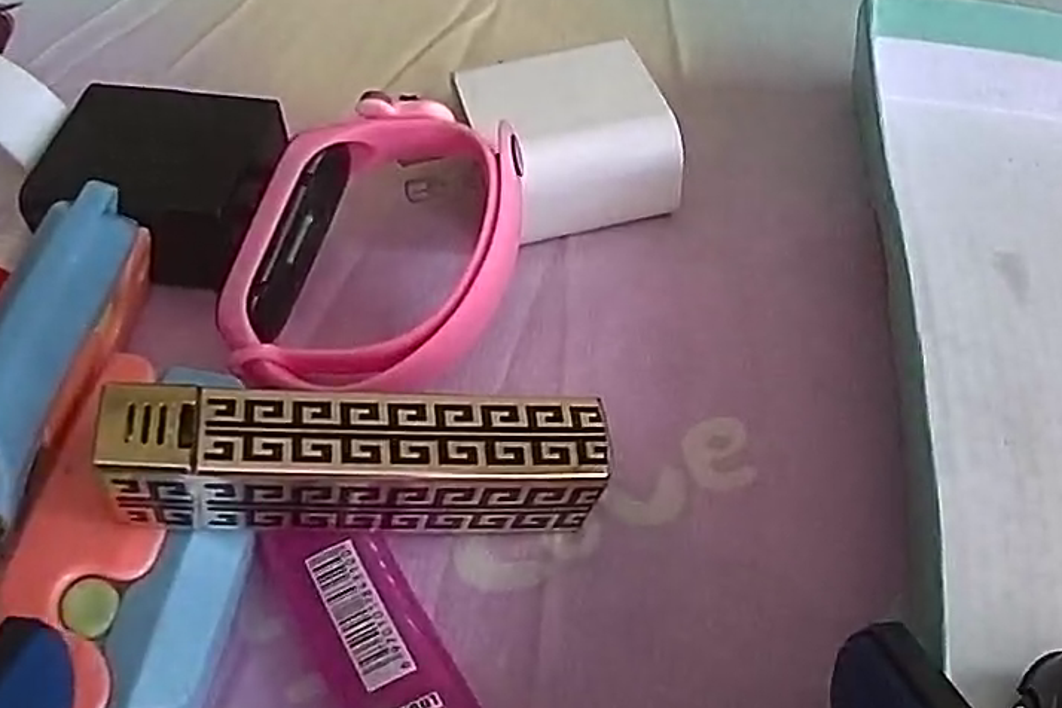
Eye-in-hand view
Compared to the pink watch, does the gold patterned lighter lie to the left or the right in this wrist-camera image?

left

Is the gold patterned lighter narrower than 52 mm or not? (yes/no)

yes

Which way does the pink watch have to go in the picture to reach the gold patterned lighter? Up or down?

down

